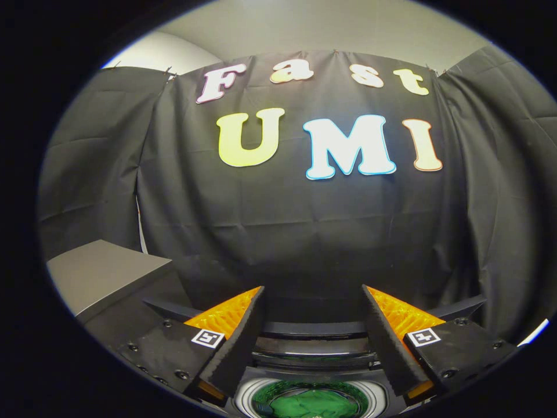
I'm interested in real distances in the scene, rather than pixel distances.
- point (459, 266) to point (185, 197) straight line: 135.2 centimetres.
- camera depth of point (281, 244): 74.7 centimetres.
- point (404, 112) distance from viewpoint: 61.7 centimetres.
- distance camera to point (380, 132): 63.8 centimetres.
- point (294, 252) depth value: 73.6 centimetres.
